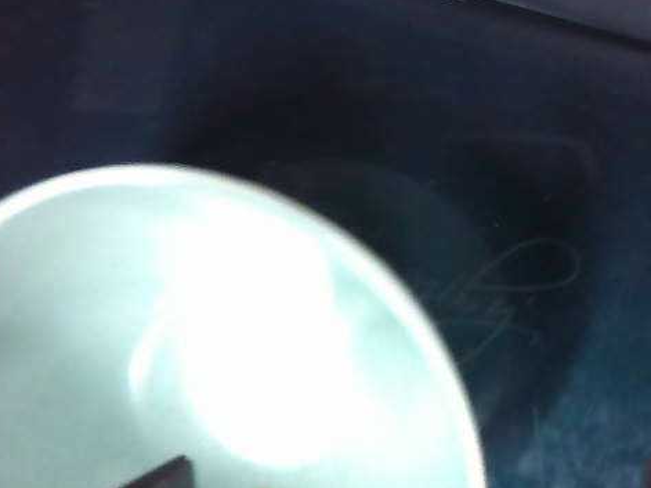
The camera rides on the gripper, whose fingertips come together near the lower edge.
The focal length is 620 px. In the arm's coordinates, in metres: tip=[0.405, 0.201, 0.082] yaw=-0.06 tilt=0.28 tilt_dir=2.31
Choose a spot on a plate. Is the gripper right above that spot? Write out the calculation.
Plate: pixel (284, 451)
Spot straight below the gripper: (448, 422)
Gap right in the picture: about -0.048 m
Gap up in the picture: about -0.016 m
Picture right, in the arm's axes = (cos(yaw), sin(yaw)) = (cos(-0.06), sin(-0.06)) = (0.998, -0.060)
Picture up, in the arm's axes = (-sin(yaw), cos(yaw)) = (0.060, 0.998)
Move = gap right * picture right + gap up * picture up = -0.048 * (0.998, -0.060) + (-0.016) * (0.060, 0.998) = (-0.049, -0.013) m
New position = tip + move = (0.405, 0.201) + (-0.049, -0.013) = (0.356, 0.188) m
Distance to move = sqrt((-0.049)^2 + (-0.013)^2) = 0.051 m
Lined up (within 0.02 m)? 0.051 >= 0.02, so no
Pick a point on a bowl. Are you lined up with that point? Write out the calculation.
Bowl: pixel (174, 411)
Spot straight below the gripper: (448, 422)
Gap right in the picture: about -0.078 m
Gap up in the picture: about -0.005 m
Picture right, in the arm's axes = (cos(yaw), sin(yaw)) = (cos(-0.06), sin(-0.06)) = (0.998, -0.060)
Picture up, in the arm's axes = (-sin(yaw), cos(yaw)) = (0.060, 0.998)
Move = gap right * picture right + gap up * picture up = -0.078 * (0.998, -0.060) + (-0.005) * (0.060, 0.998) = (-0.078, 0.000) m
New position = tip + move = (0.405, 0.201) + (-0.078, 0.000) = (0.327, 0.201) m
Distance to move = sqrt((-0.078)^2 + 0.000^2) = 0.078 m
Lined up (within 0.02 m)? 0.078 >= 0.02, so no
